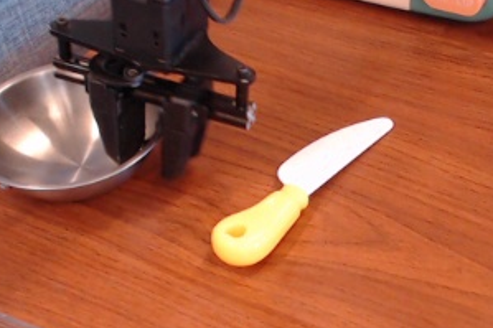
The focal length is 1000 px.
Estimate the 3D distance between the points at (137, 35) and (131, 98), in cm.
4.2
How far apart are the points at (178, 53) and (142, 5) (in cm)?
3.2
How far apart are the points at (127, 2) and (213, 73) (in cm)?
4.8
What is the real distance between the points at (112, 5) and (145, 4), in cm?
1.7
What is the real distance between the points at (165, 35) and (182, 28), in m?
0.015
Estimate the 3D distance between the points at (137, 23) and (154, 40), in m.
0.010
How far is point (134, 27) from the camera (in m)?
0.451
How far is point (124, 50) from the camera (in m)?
0.461
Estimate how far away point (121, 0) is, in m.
0.444
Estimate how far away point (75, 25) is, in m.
0.477
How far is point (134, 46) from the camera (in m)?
0.458
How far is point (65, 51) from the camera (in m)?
0.483
